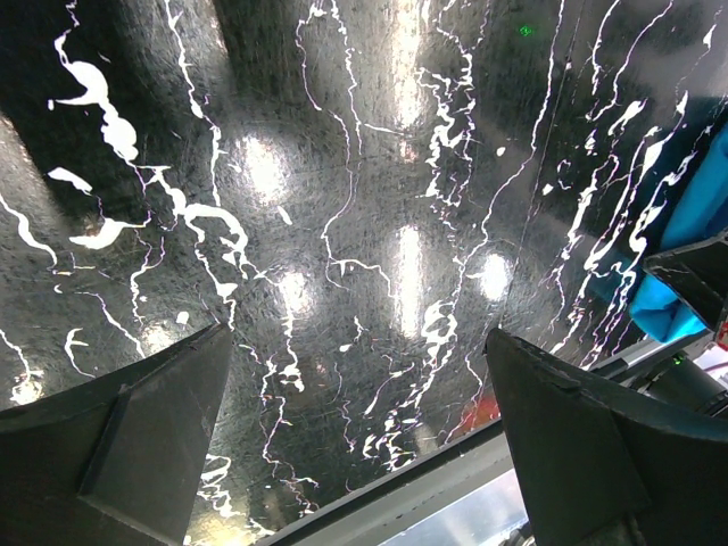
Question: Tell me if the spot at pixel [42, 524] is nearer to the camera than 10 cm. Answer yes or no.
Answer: Yes

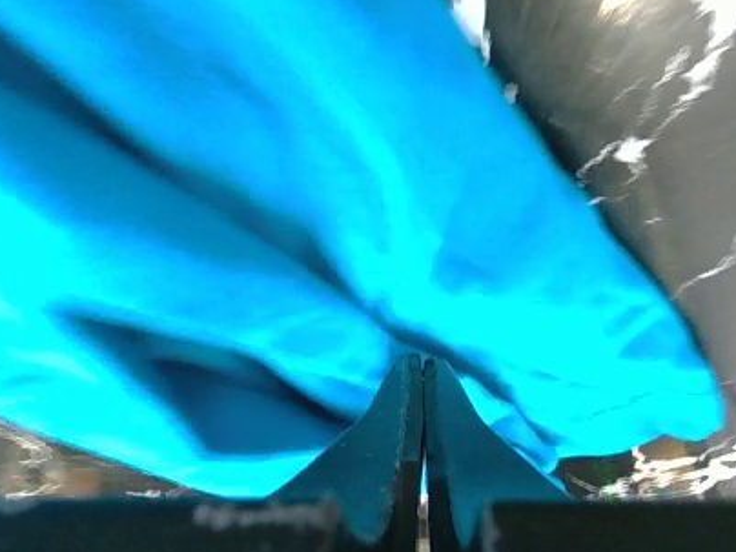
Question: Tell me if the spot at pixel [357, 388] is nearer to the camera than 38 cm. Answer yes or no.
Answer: Yes

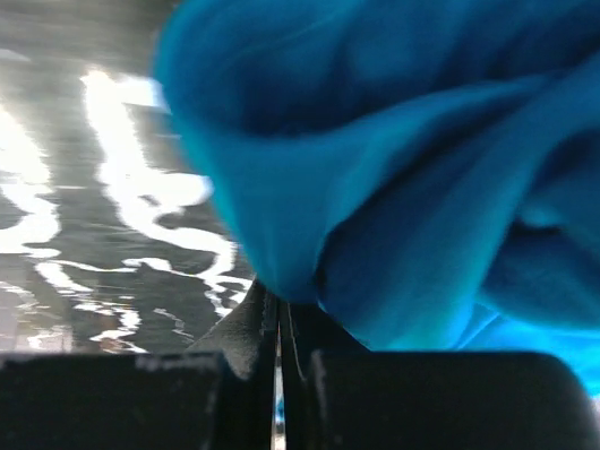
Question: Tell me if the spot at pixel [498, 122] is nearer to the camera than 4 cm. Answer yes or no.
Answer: No

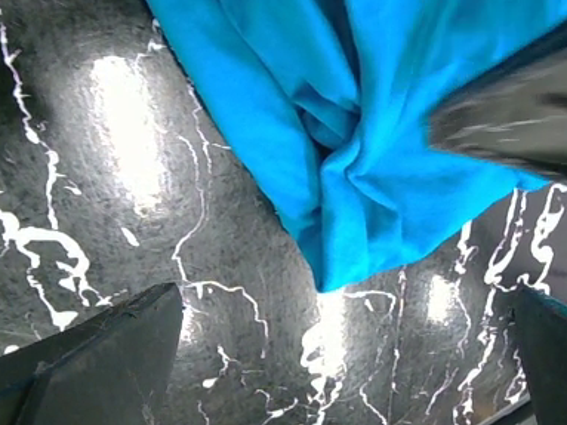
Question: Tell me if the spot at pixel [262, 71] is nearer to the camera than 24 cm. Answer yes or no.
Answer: Yes

